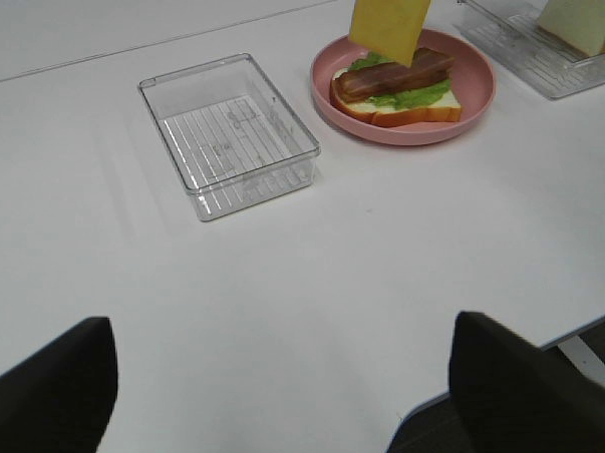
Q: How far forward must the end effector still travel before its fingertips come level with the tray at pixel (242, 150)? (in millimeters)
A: 427 mm.
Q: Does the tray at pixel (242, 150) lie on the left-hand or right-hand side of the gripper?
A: Left.
